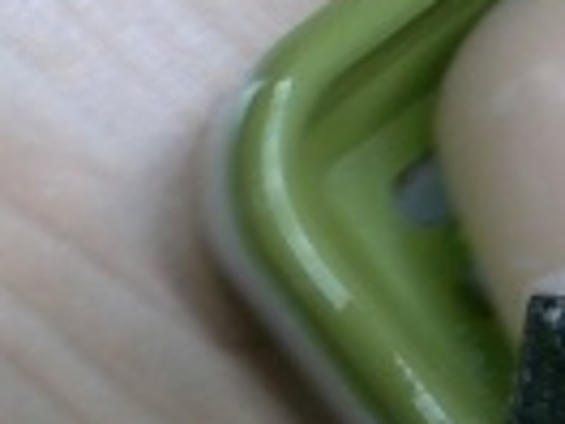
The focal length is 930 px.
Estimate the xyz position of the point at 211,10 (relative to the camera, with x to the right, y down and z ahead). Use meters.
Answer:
(-0.012, -0.032, 0.156)

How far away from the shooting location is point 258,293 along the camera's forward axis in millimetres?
132

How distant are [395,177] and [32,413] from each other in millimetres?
69

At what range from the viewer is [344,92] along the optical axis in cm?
13.8

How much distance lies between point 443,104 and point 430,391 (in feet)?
0.133

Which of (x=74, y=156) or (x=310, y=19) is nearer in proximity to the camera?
(x=310, y=19)

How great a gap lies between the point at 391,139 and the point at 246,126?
4.0cm

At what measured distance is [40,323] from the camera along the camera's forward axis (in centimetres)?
14.8

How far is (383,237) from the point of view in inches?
6.13

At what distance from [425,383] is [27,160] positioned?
0.070 m

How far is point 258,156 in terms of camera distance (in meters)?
0.122

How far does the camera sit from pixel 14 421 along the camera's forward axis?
0.480ft

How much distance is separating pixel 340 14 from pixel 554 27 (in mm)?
29

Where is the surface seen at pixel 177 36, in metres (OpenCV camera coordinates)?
(-0.017, -0.028, 0.155)

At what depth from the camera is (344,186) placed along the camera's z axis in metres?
0.155

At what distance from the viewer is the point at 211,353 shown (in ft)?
0.507

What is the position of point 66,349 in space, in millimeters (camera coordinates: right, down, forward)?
(-35, 22, 149)

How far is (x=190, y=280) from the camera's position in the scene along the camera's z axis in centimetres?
15.4

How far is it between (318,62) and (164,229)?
0.043 m
